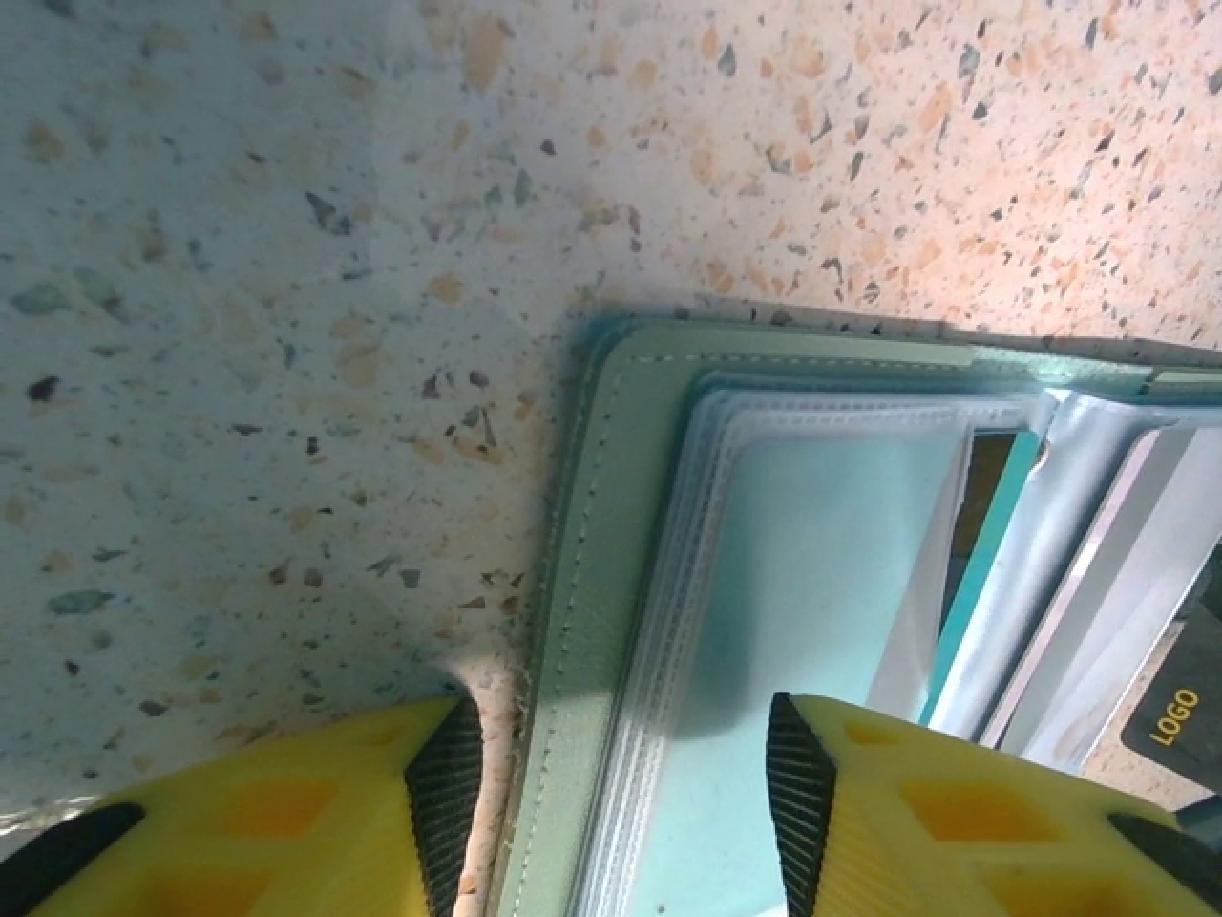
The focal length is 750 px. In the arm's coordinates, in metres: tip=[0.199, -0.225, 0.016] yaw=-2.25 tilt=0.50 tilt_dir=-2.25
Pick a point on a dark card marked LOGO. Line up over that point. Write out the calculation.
Dark card marked LOGO: at (1175, 711)
Going straight down, the gripper lands at: (621, 730)
Gap right in the image: about 0.144 m
Gap up in the image: about -0.060 m, ignoring height (the point only appears above the landing spot because of the viewpoint)
Image right, in the arm's axes = (cos(yaw), sin(yaw)) = (cos(-2.25), sin(-2.25)) = (-0.628, -0.778)
Image up, in the arm's axes = (-sin(yaw), cos(yaw)) = (0.778, -0.628)
Move = gap right * image right + gap up * image up = 0.144 * (-0.628, -0.778) + (-0.060) * (0.778, -0.628) = (-0.137, -0.074) m
Target = tip + move = (0.199, -0.225) + (-0.137, -0.074) = (0.062, -0.299) m
Distance to move = sqrt((-0.137)^2 + (-0.074)^2) = 0.156 m
Lined up to begin with (within 0.02 m)? 0.156 >= 0.02, so no
